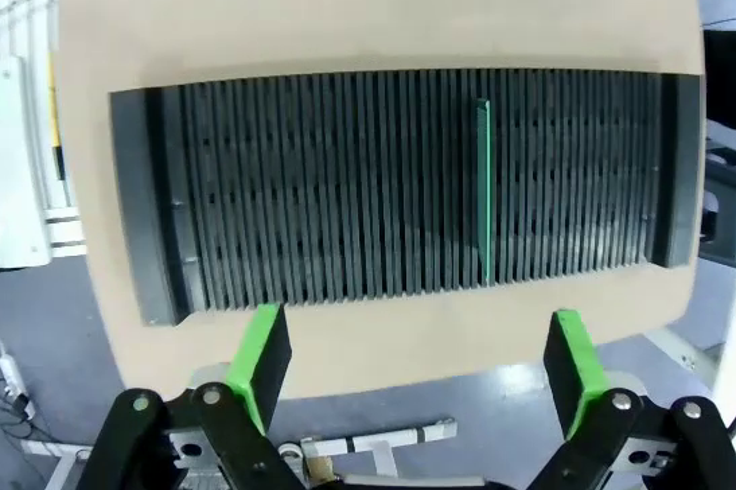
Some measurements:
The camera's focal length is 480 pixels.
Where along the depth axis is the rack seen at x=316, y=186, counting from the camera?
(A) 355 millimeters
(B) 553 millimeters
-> (A) 355 millimeters
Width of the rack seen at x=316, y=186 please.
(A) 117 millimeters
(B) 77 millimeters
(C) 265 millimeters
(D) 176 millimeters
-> (D) 176 millimeters
